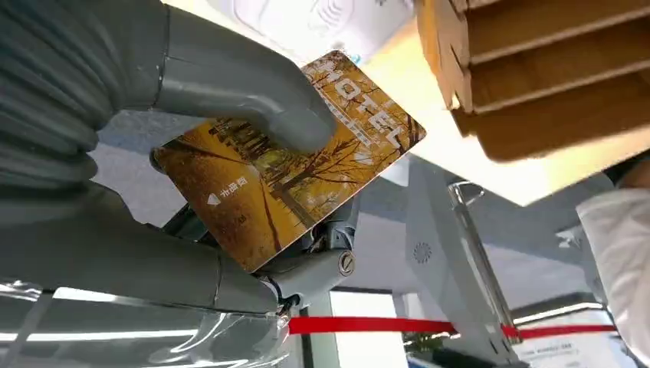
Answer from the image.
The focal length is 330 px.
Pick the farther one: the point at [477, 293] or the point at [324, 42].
The point at [477, 293]
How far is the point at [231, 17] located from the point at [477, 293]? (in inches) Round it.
50 inches
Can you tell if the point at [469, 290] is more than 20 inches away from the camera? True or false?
True
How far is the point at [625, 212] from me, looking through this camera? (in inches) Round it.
24 inches
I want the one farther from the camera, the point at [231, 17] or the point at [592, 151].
The point at [592, 151]
